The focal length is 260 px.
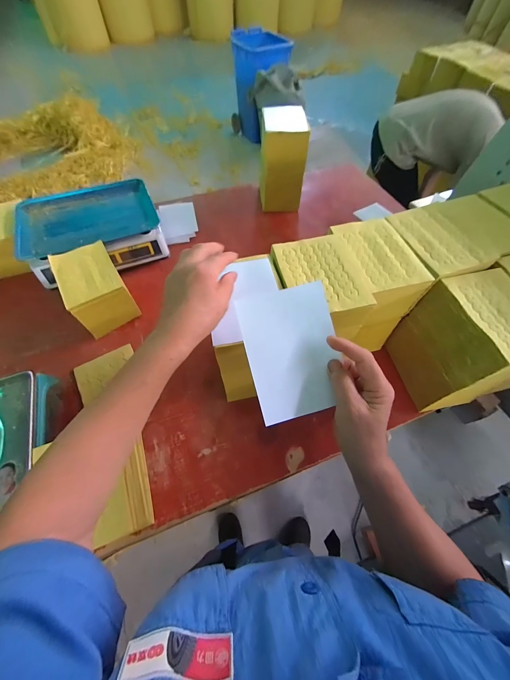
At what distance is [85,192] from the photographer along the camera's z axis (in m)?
0.732

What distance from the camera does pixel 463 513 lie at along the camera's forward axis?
46.02 inches

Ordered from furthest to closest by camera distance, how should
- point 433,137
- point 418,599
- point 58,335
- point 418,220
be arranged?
point 433,137 > point 58,335 > point 418,220 > point 418,599

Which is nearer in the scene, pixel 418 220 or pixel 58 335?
pixel 418 220

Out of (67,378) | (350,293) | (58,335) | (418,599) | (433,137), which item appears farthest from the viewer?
(433,137)

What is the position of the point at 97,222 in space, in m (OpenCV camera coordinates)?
(-0.400, -0.299, 0.664)

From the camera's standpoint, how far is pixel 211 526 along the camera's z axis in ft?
3.718

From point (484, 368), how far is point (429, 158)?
1.440 meters

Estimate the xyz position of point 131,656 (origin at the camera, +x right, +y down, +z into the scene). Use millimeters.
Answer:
(-82, 210, 174)

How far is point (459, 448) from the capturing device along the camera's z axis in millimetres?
1326

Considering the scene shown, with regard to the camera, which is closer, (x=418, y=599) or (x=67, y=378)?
(x=418, y=599)

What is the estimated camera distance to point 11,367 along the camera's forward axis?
1.840 ft

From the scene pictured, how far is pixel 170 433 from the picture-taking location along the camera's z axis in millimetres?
505

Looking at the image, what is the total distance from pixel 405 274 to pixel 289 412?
301mm

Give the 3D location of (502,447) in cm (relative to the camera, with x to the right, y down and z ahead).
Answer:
(120.5, 52.2, 127.6)

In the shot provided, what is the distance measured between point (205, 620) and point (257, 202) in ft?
3.100

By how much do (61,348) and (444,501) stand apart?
1613 mm

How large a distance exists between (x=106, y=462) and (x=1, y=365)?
50.2 centimetres

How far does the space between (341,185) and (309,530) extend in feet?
4.510

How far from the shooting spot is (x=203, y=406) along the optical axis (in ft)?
1.741

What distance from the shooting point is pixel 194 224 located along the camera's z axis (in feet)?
2.615

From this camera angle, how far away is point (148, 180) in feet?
7.501

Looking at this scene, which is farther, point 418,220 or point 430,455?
point 430,455
